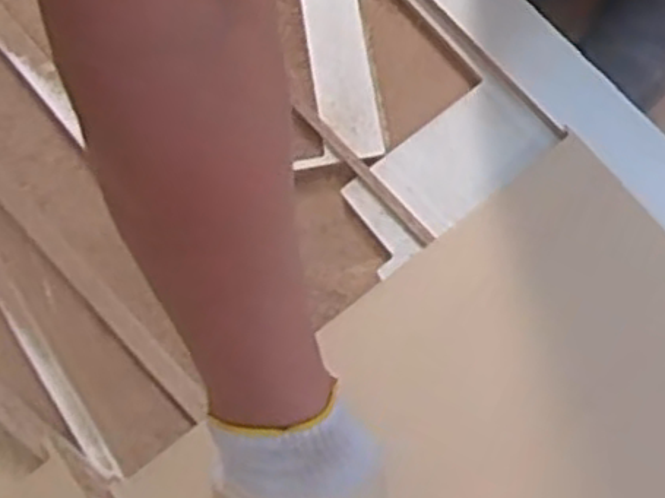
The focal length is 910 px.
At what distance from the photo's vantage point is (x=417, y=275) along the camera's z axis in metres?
0.717

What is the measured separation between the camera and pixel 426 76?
0.825 m

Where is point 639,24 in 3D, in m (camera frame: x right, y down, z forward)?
(0.306, -0.224, 0.854)

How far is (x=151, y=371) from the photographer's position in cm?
75.5

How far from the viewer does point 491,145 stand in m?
0.758

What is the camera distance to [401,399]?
681mm

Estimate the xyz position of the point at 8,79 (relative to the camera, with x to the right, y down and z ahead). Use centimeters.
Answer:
(-28.7, -15.7, 83.8)

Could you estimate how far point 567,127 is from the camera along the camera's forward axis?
73.5cm

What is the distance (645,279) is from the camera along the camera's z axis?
708 millimetres

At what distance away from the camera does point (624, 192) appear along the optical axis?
716 mm

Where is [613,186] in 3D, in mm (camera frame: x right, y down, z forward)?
(230, -53, 717)

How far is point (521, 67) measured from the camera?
2.496ft
